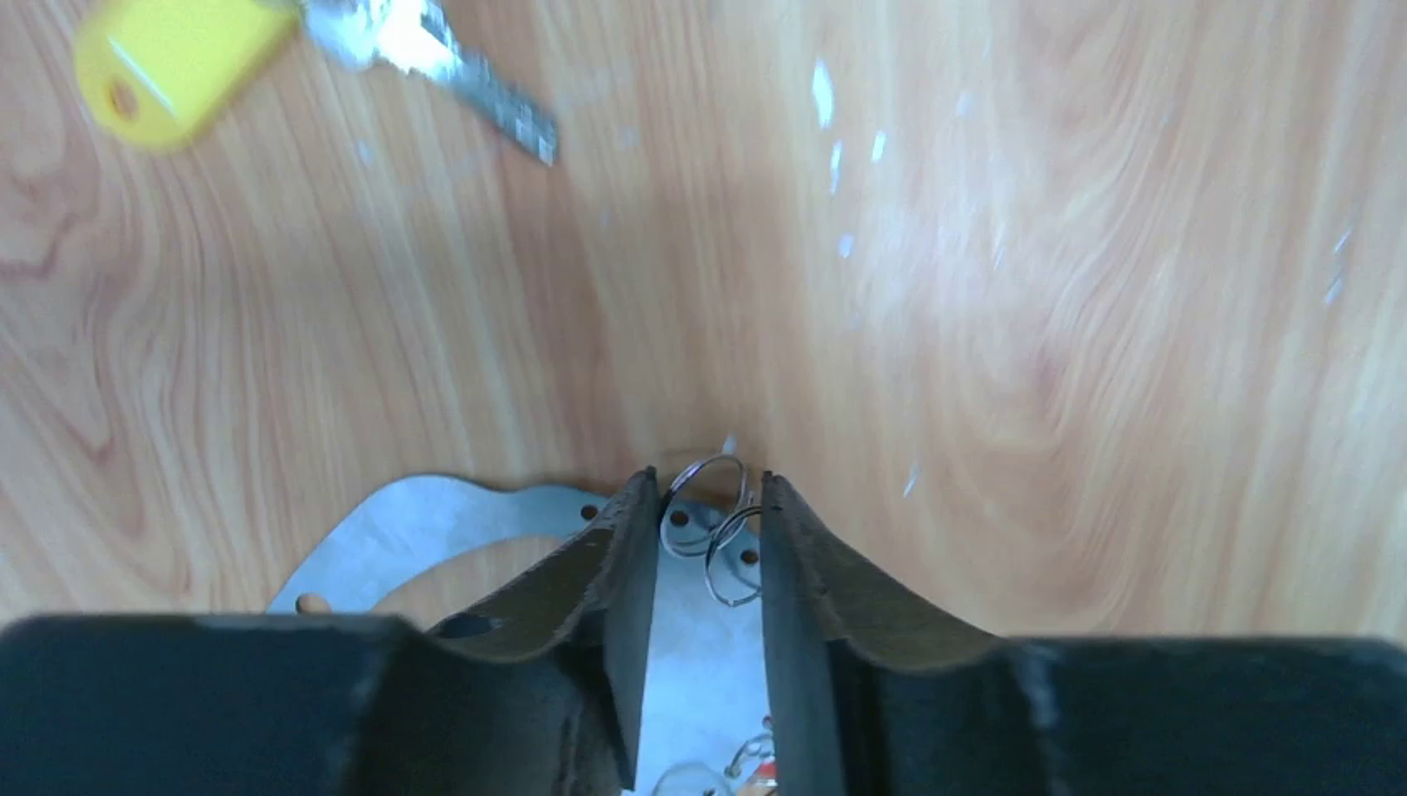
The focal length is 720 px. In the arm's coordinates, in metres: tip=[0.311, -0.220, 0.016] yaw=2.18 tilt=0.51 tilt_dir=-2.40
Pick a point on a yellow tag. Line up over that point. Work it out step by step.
Yellow tag: pixel (168, 53)
Where the gripper would land: (711, 476)
Error right in the picture ≈ -0.093 m
Error up in the picture ≈ 0.081 m
Picture right, in the arm's axes = (cos(yaw), sin(yaw)) = (cos(2.18), sin(2.18)) = (-0.572, 0.820)
Picture up, in the arm's axes = (-sin(yaw), cos(yaw)) = (-0.820, -0.572)
Move = error right * picture right + error up * picture up = -0.093 * (-0.572, 0.820) + 0.081 * (-0.820, -0.572) = (-0.013, -0.123) m
Target = tip + move = (0.311, -0.220) + (-0.013, -0.123) = (0.298, -0.343) m
Distance to move = sqrt((-0.013)^2 + (-0.123)^2) = 0.124 m
Lined up to begin with (within 0.02 m)? 0.124 >= 0.02, so no
